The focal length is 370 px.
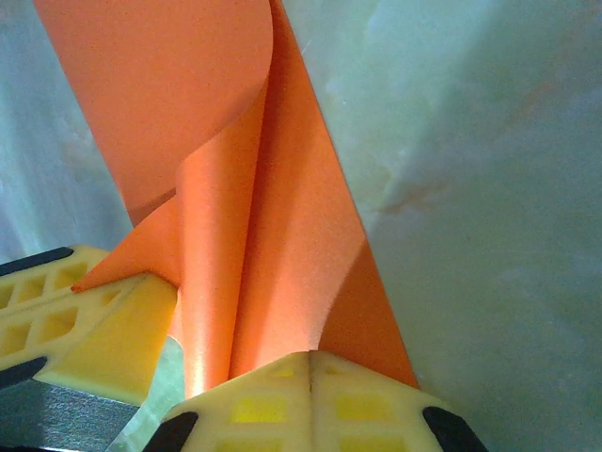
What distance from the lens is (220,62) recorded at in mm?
79

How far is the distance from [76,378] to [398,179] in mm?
97

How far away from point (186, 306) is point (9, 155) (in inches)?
8.29

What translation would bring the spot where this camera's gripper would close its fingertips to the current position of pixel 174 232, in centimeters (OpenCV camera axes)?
(-3.9, -3.5, 1.2)

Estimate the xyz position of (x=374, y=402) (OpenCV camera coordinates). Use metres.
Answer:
(0.014, 0.034, 0.071)

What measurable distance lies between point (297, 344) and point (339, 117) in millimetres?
59

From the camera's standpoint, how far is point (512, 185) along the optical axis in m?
0.05

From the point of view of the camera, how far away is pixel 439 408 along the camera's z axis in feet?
0.21

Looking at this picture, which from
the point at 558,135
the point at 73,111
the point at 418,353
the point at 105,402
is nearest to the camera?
the point at 558,135

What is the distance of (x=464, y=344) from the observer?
0.209ft

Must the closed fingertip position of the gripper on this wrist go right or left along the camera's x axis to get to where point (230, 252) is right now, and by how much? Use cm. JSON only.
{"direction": "left", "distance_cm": 2.0}

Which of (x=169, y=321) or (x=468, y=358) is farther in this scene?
(x=169, y=321)

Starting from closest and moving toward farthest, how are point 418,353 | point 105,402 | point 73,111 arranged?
1. point 418,353
2. point 105,402
3. point 73,111

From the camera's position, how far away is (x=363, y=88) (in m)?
0.06

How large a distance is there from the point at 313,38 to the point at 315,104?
11 millimetres

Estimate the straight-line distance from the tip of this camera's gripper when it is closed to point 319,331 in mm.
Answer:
13

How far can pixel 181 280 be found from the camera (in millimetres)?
117

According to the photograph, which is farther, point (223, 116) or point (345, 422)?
point (223, 116)

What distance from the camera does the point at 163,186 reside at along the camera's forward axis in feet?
0.37

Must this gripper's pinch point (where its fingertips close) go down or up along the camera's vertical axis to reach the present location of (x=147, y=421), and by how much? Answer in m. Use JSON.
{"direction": "down", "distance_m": 0.086}

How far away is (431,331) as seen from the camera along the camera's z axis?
67 mm

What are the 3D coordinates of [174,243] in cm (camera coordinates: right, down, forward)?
(-3.8, 0.5, 10.8)

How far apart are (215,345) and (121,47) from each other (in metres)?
0.09

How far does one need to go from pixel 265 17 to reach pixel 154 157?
0.200 ft

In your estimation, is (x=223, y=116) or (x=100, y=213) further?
(x=100, y=213)

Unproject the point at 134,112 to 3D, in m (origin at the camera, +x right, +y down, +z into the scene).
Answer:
(-0.051, -0.035, 0.111)

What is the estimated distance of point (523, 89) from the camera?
0.05m
